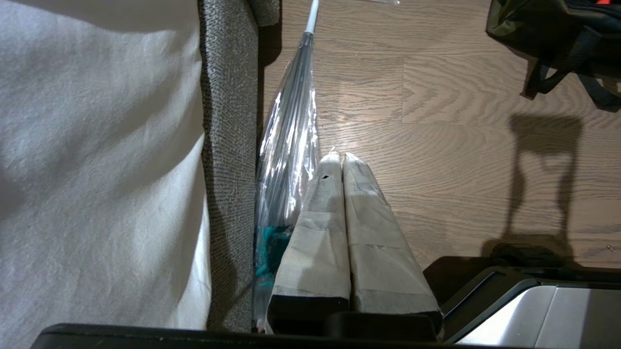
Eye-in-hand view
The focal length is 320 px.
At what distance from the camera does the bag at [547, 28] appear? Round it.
I'd say 51 cm.
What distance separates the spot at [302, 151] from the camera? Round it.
Maybe 57 cm.
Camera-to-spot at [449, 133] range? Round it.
It's about 59 cm away.
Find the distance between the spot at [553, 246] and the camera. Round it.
Somewhere near 58 cm.
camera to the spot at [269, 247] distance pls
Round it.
Somewhere near 51 cm.
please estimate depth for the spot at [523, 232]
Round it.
Approximately 58 cm.
